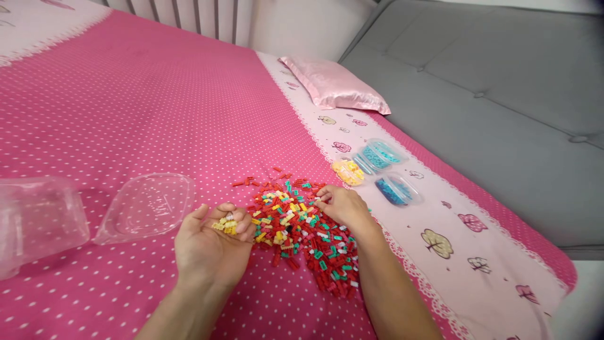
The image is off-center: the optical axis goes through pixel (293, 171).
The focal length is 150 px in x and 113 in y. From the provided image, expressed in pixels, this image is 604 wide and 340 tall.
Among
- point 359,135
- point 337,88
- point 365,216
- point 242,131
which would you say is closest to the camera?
point 365,216

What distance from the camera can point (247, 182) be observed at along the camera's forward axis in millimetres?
291

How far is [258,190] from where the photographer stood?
290 millimetres

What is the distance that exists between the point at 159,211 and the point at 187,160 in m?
0.13

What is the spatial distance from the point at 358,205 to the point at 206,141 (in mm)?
356

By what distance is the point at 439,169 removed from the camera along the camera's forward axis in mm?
624

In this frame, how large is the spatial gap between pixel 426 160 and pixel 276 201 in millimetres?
732

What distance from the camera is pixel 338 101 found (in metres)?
0.74

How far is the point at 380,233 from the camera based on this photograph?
210 mm

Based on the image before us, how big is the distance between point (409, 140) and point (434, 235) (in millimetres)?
616

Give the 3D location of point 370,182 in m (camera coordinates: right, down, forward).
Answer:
(0.225, 0.041, 0.437)

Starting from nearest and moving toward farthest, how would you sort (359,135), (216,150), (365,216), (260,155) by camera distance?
(365,216), (216,150), (260,155), (359,135)

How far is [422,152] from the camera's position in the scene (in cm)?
69.6

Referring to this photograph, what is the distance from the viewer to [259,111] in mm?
507

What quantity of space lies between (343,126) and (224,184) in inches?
22.89

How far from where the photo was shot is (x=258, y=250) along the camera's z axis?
22.2 cm

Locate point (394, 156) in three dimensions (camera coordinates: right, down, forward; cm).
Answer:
(27.5, -5.8, 40.9)

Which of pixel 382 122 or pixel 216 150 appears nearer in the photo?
pixel 216 150

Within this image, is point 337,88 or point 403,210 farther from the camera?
point 337,88

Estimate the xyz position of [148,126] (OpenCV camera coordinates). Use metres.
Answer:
(-0.312, -0.130, 0.317)

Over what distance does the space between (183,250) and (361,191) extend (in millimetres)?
408

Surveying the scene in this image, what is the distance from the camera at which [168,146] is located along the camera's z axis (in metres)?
0.29

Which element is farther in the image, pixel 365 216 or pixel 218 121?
pixel 218 121
